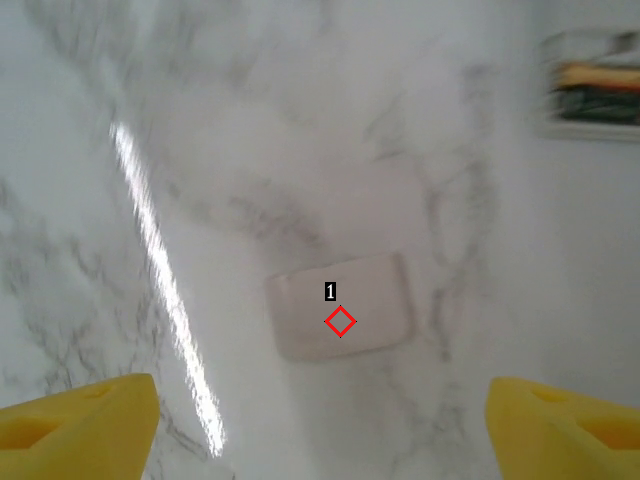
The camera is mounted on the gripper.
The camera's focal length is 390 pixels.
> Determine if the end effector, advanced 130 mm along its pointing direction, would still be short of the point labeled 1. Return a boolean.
false
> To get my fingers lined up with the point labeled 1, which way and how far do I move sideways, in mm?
7 to the right
